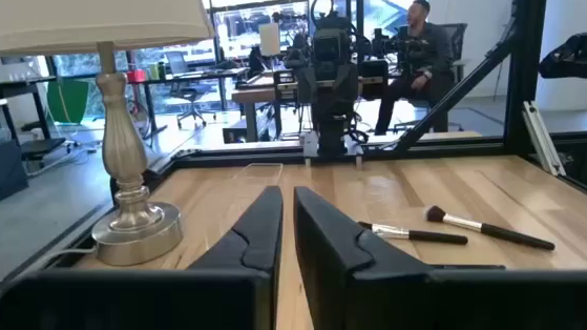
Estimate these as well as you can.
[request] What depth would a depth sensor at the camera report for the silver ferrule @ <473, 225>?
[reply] 44.8 centimeters
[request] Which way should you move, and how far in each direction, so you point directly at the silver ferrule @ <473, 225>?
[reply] right by 27.5 centimeters; down by 19.9 centimeters
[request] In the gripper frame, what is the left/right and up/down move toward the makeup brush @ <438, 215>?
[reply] right by 24.1 centimeters; down by 19.9 centimeters
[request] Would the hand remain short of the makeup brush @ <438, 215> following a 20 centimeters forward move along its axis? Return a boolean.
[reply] true
